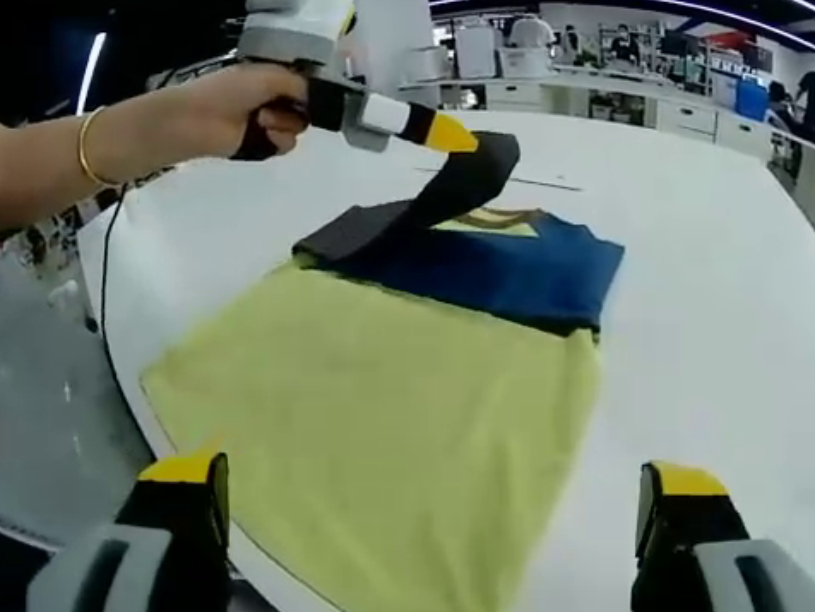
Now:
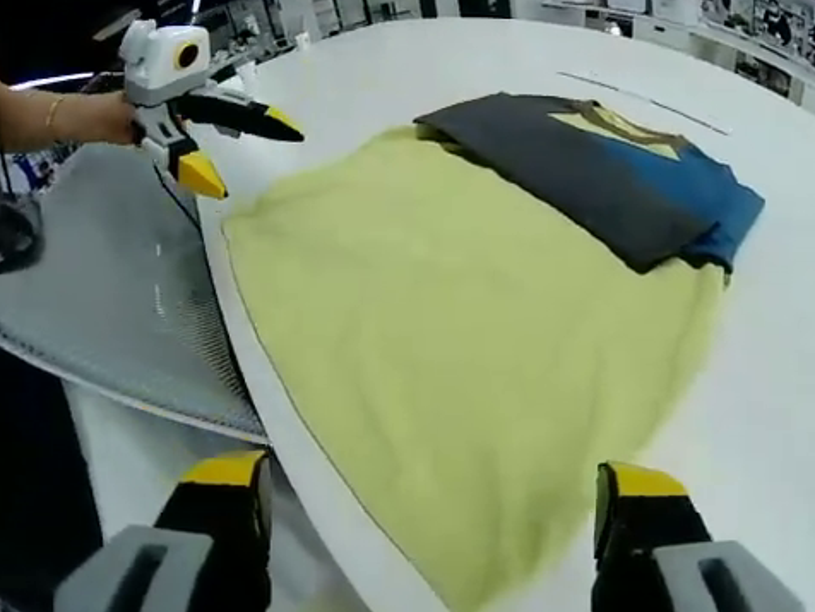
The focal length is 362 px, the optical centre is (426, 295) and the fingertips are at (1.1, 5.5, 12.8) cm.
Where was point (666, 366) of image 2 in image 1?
[556, 427]
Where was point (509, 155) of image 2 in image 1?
[386, 268]
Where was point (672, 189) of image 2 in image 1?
[534, 265]
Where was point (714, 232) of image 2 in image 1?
[579, 296]
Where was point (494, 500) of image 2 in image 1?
[442, 573]
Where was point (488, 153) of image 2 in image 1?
[367, 271]
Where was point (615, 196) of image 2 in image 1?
[485, 283]
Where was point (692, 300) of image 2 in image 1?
[568, 364]
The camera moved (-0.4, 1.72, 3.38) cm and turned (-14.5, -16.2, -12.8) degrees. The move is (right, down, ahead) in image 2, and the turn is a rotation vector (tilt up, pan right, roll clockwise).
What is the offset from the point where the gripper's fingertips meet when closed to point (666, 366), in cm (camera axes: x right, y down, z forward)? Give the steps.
Same point in image 1: (556, 427)
Lens distortion: too large to triangulate
Estimated depth ≈ 15.5 cm
Right of the camera ≈ 12.4 cm
Down from the camera ≈ 3.7 cm
Offset = (right, down, depth) - fingertips = (12.4, 3.7, 15.5) - (1.1, 5.5, 12.8) = (11.3, -1.8, 2.7) cm
Between the fingers? no
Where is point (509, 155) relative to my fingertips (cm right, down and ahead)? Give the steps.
Same point in image 1: (386, 268)
Lens distortion: too large to triangulate
Estimated depth ≈ 29.7 cm
Right of the camera ≈ 7.3 cm
Down from the camera ≈ -12.4 cm
Offset = (right, down, depth) - fingertips = (7.3, -12.4, 29.7) - (1.1, 5.5, 12.8) = (6.2, -17.9, 16.9) cm
Between the fingers? no
